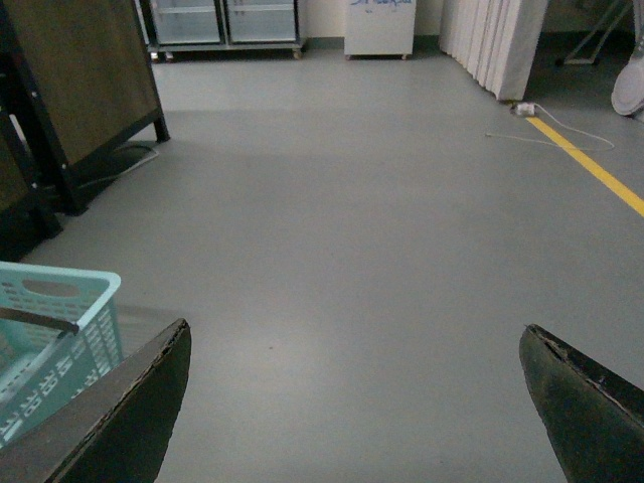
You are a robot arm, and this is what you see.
**So how far is the surface at (297,426) from the surface at (94,329)?
(1) 34.2 centimeters
(2) 165.1 centimeters
(3) 75.1 centimeters
(4) 362.8 centimeters**
(1) 34.2 centimeters

**What distance separates the surface at (79,204) from the camera?
(1) 120.4 centimeters
(2) 58.8 centimeters**
(1) 120.4 centimeters

**Distance from camera to the surface at (94,329): does it exceed 40 centimeters?
(1) Yes
(2) No**
(1) Yes

**What's the depth of the surface at (297,426) in this frame?
(1) 13.9 centimeters
(2) 63.2 centimeters
(3) 29.6 centimeters
(4) 6.5 centimeters**
(2) 63.2 centimeters

